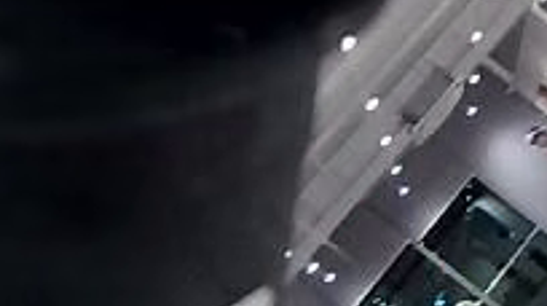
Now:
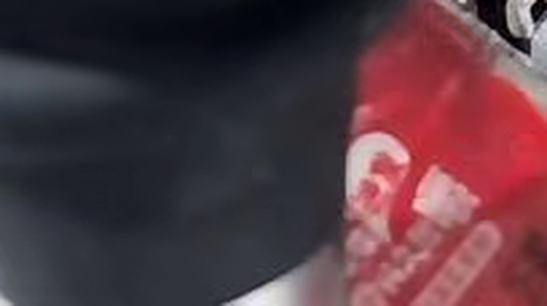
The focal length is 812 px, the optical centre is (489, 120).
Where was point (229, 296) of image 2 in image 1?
on the gripper
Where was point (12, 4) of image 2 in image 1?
on the gripper
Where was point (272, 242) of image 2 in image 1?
on the gripper
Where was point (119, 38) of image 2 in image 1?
on the gripper
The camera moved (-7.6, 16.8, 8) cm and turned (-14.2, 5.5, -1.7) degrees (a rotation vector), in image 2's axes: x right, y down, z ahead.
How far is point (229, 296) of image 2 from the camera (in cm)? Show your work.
Match in image 1: it moves with the camera, so can't triangulate
Depth ≈ 7.0 cm
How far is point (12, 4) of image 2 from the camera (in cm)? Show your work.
Match in image 1: it moves with the camera, so can't triangulate
Depth ≈ 5.2 cm
